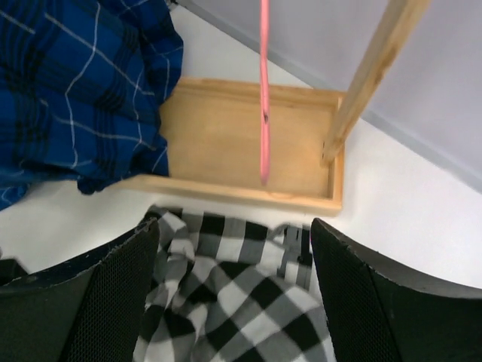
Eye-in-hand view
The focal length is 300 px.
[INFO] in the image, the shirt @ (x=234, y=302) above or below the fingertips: below
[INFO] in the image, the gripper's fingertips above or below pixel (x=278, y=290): above
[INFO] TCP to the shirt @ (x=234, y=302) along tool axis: 0.066 m
